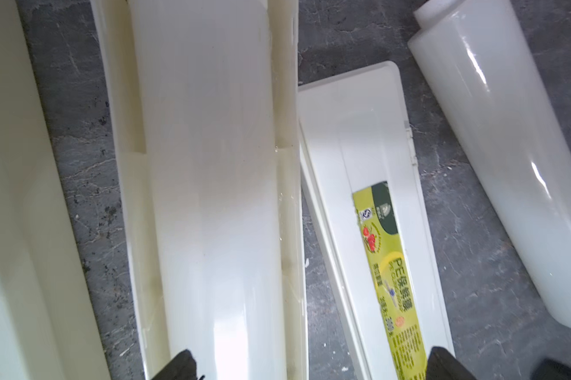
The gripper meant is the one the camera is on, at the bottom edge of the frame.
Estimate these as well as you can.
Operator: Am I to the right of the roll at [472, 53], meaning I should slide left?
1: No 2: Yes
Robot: 1
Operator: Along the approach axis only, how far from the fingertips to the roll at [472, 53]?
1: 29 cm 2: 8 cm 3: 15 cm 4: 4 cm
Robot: 3
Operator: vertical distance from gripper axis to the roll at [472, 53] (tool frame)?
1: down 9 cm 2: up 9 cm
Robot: 2
